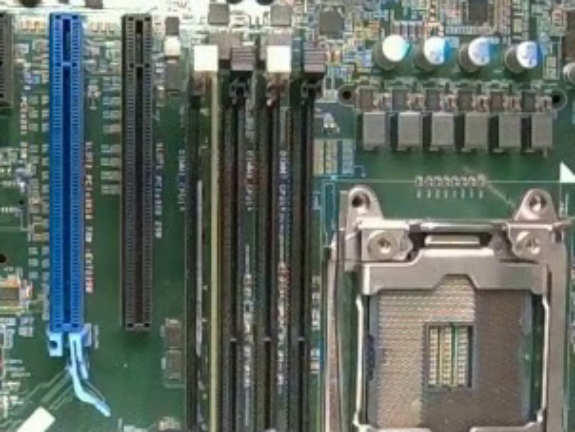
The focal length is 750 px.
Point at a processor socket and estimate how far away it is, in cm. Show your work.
Position in the image: (442, 351)
Edge pixels: (342, 347), (565, 352)
Size in pixels = √((565 − 342)² + (352 − 347)²) = 223 px
Actual size ≈ 7.1 cm
Depth = focal length × actual size ÷ size in pixels = 750 × 7.1 ÷ 223 = 23.9 cm
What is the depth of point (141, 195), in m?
0.220
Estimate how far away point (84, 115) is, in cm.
22.0
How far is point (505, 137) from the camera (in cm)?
22.4
